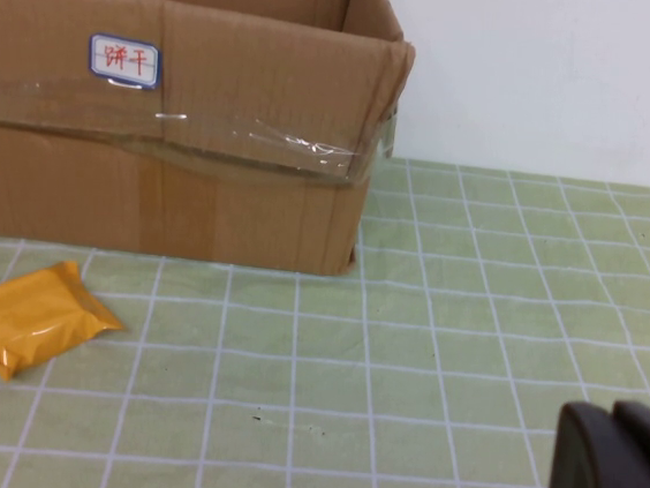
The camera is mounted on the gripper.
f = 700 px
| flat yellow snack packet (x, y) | x=30, y=315 |
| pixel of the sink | not in frame |
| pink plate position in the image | not in this picture |
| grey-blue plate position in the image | not in the image |
